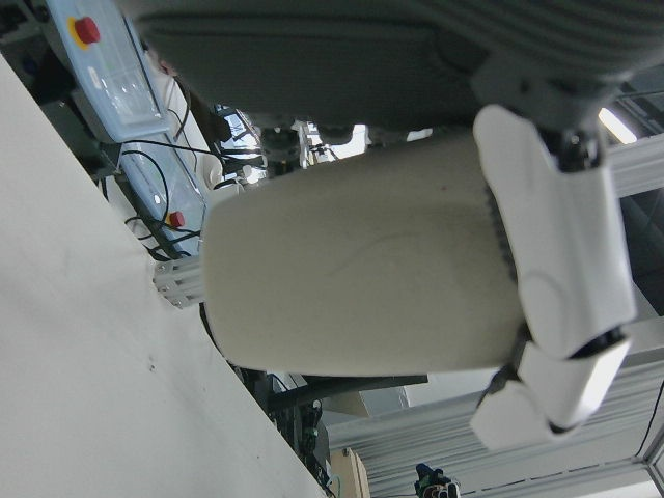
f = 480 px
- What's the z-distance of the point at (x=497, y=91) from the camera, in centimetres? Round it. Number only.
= 7
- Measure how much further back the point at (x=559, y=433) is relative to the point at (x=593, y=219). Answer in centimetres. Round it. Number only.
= 2
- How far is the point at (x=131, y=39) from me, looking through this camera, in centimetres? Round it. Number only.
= 69
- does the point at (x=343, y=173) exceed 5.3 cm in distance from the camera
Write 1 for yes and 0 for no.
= 1
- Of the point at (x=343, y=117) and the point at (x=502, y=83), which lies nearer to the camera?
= point at (x=502, y=83)
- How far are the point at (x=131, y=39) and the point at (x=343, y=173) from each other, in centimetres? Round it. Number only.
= 70
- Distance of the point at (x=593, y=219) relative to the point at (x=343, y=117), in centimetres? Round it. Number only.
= 5
